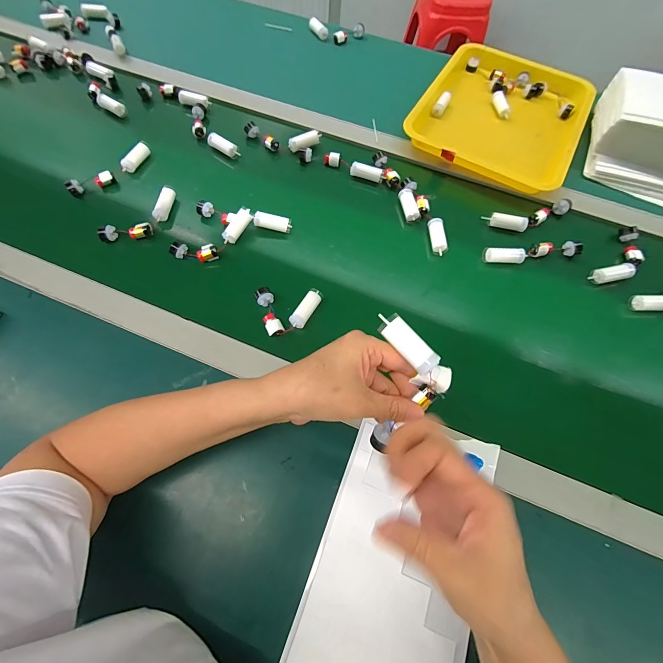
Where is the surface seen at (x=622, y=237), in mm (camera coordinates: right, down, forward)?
(436, -144, 530)

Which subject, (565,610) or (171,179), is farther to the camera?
(171,179)

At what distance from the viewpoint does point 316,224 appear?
510 mm

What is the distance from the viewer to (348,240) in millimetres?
507

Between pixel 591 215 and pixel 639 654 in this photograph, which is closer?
pixel 639 654

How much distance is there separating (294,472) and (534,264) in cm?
44.0

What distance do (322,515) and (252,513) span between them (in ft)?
0.232

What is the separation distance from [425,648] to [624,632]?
18.2 centimetres

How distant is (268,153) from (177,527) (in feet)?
1.814

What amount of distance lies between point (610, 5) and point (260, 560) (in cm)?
248.7

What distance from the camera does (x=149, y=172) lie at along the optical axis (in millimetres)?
536

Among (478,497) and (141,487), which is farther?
(141,487)

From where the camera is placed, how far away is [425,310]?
46.9 cm

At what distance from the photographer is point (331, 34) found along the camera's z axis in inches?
26.81

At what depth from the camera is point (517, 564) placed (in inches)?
8.07

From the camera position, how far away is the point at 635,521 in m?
0.373

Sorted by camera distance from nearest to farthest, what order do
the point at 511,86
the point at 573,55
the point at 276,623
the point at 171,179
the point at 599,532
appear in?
the point at 276,623
the point at 599,532
the point at 171,179
the point at 511,86
the point at 573,55

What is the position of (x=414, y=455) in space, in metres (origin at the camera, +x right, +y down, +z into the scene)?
(0.052, 0.078, 0.223)

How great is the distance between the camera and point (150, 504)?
13.39 inches

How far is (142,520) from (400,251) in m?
0.458

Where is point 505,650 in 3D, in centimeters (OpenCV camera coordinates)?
(9.6, 17.8, 20.3)

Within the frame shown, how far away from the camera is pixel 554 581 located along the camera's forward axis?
0.351 m

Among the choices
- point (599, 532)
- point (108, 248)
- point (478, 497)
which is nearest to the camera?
point (478, 497)
